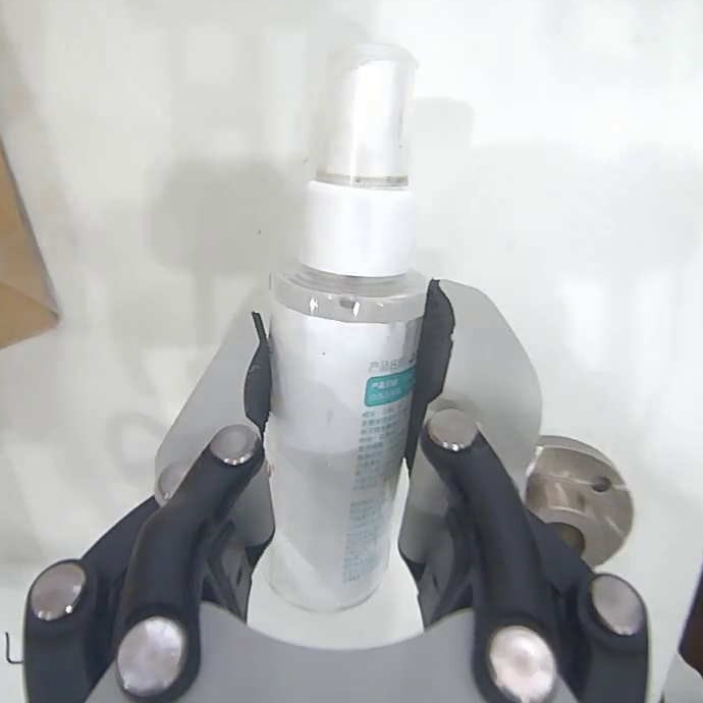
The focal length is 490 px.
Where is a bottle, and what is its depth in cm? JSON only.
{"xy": [346, 312], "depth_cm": 10.9}
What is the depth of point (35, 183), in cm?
19.2
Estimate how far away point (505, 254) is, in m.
0.158
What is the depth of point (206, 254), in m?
0.186
